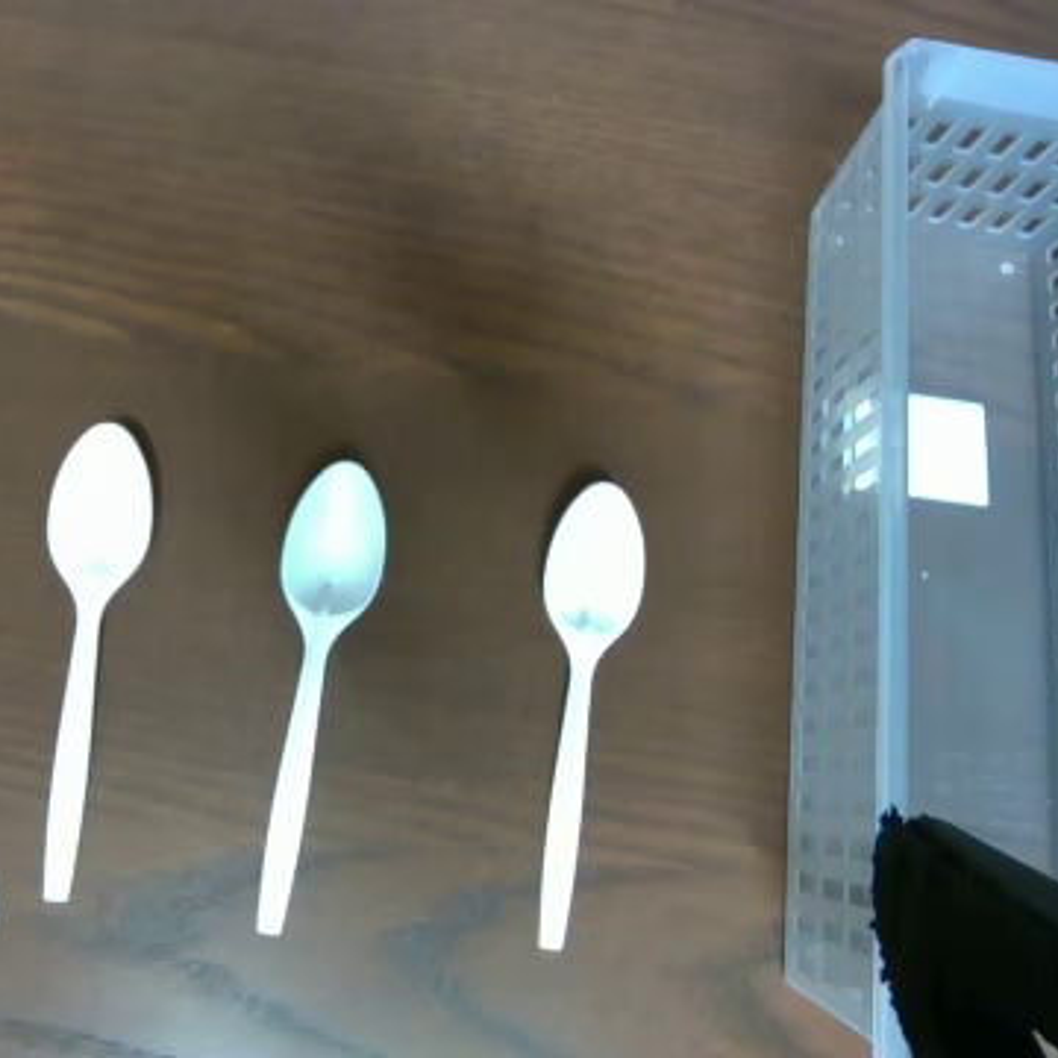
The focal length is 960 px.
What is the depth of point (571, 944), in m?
0.334
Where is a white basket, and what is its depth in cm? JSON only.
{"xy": [1053, 700], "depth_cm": 36.6}
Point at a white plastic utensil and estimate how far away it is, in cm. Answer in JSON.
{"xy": [336, 527], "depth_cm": 35.0}
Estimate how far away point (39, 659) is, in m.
0.345
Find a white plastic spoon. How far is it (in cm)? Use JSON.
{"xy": [101, 512], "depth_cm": 34.8}
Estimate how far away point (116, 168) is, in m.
0.395
